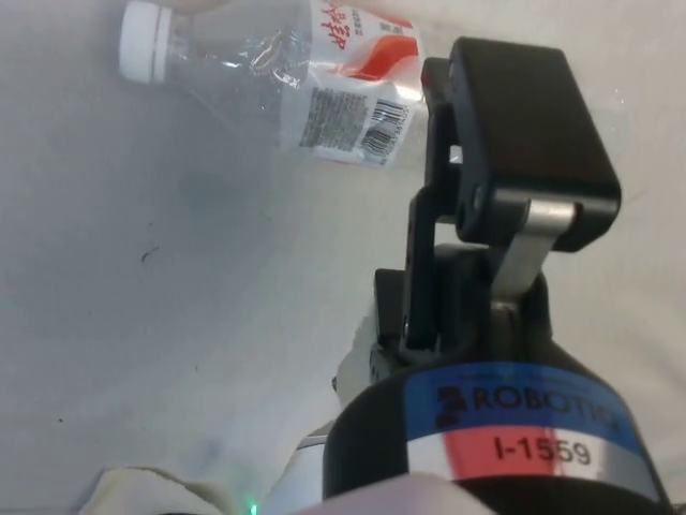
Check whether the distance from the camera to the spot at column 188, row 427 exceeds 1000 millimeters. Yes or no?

No

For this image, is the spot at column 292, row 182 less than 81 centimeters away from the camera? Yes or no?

Yes

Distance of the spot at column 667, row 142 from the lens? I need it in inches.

About 15 inches

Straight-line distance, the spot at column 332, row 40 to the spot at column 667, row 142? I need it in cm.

About 22 centimeters

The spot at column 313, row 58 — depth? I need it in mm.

About 260 millimeters

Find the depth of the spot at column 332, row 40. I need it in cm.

About 26 centimeters

